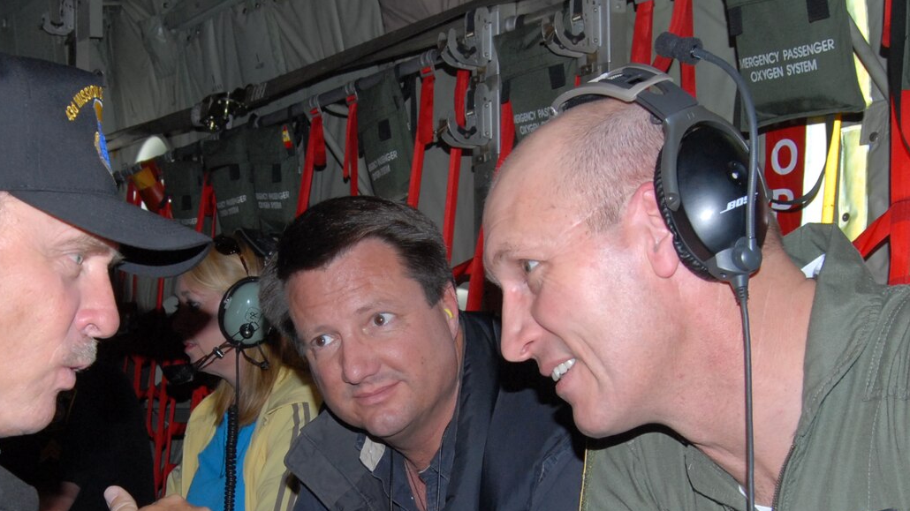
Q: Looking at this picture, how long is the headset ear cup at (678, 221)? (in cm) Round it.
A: 10 cm
